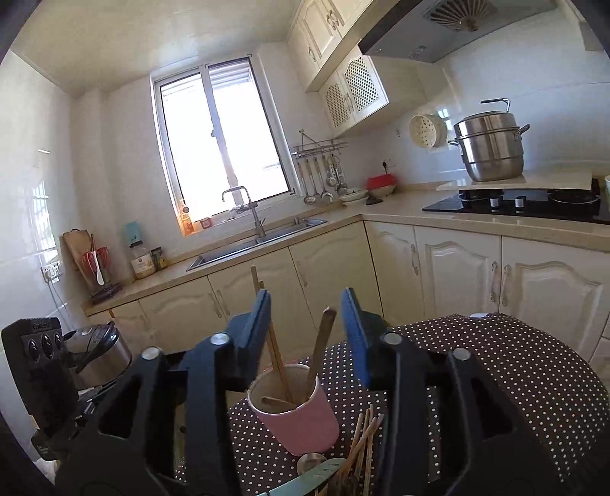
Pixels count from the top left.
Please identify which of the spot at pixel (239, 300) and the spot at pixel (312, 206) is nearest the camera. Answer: the spot at pixel (239, 300)
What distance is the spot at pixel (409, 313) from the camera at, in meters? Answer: 1.08 meters
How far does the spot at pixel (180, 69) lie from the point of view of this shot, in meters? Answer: 1.39 meters
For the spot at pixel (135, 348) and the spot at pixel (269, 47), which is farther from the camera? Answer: the spot at pixel (269, 47)
